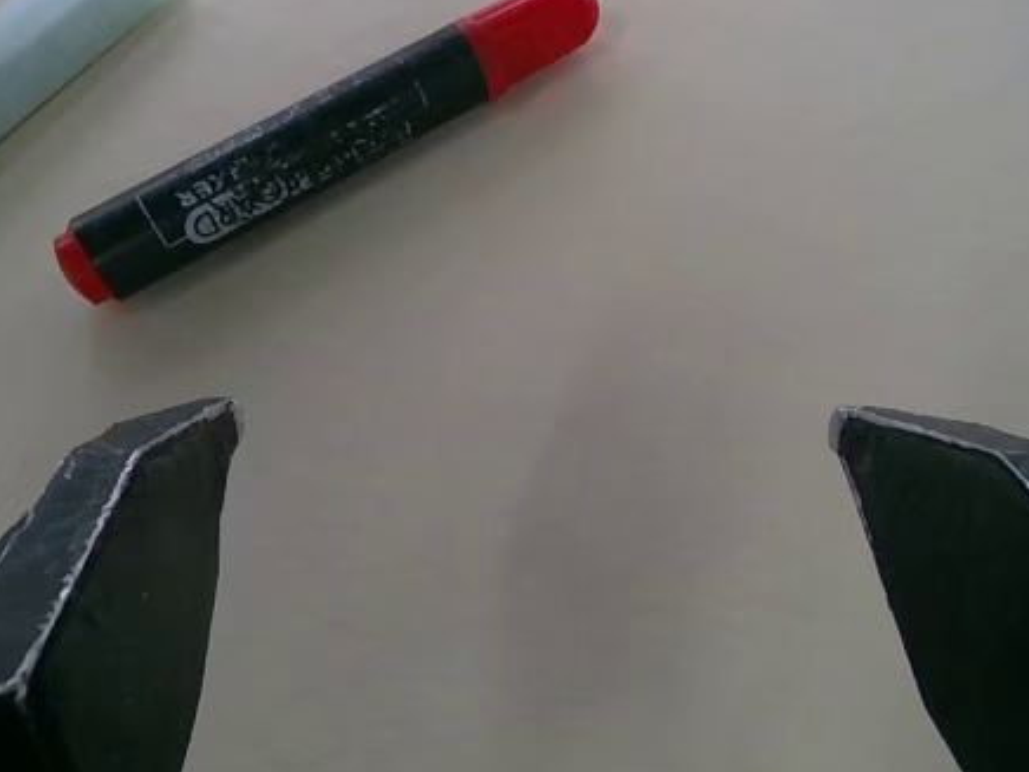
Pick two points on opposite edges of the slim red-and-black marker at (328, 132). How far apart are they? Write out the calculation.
Real size ≈ 1.8 cm
Opposite edges: (309, 97), (350, 174)
Size in pixels = √((350 - 309)² + (174 - 97)²) = 87 px
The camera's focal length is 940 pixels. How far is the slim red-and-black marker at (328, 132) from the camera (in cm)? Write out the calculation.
Distance = focal length × real size / size in pixels = 940 × 1.8 / 87 = 19.4 cm
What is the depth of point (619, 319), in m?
0.167
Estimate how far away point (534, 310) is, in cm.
17.2
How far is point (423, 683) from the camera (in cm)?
13.1
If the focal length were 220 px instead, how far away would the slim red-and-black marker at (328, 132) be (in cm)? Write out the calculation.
Distance = focal length × real size / size in pixels = 220 × 1.8 / 87 = 4.6 cm
